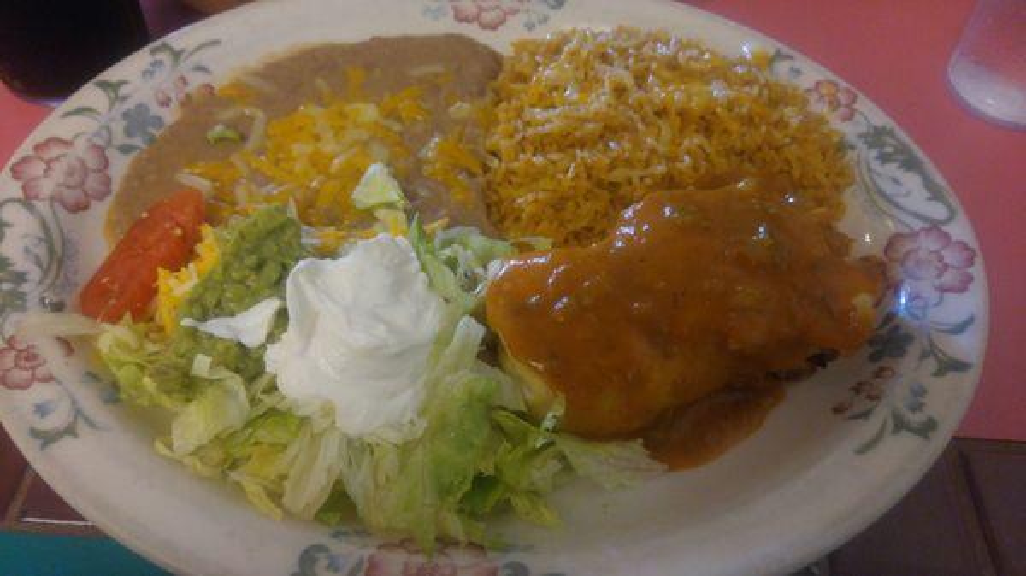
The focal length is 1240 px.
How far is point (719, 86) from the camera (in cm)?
41.1
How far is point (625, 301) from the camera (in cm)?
32.9
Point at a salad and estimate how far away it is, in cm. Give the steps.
Position in the image: (336, 370)
Edges: (94, 277), (633, 482)
Span in the image = sqrt((633 - 94)**2 + (482 - 277)**2) = 577 px
Physical span ~ 15.4 cm
Distance = focal length * physical span / span in the image = 1240 * 15.4 / 577 = 33.1 cm
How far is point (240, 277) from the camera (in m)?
0.342
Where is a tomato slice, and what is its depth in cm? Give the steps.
Position in the image: (144, 257)
Edges: (93, 317), (200, 193)
Span in the image = sqrt((200 - 93)**2 + (317 - 193)**2) = 164 px
Physical span ~ 4.8 cm
Distance = focal length * physical span / span in the image = 1240 * 4.8 / 164 = 36.3 cm
